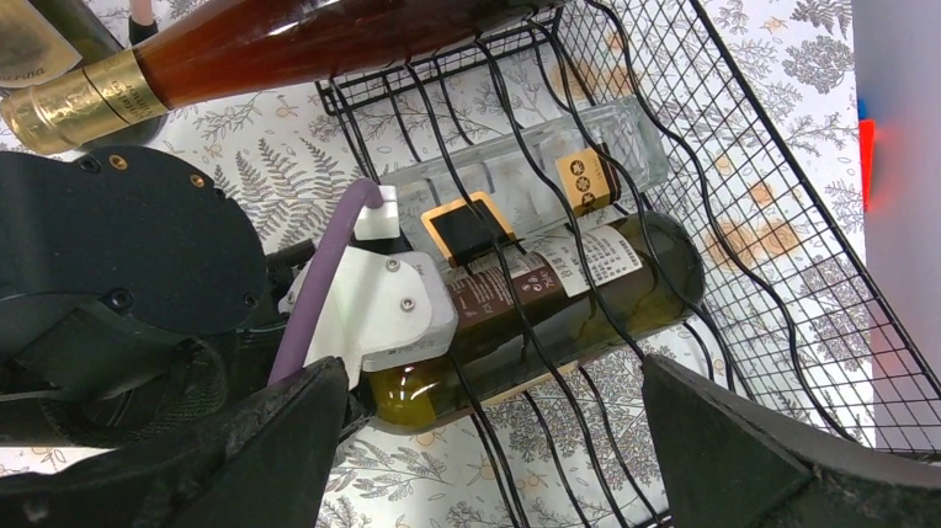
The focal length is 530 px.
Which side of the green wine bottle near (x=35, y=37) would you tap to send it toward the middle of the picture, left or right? left
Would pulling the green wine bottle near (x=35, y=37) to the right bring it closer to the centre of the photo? yes
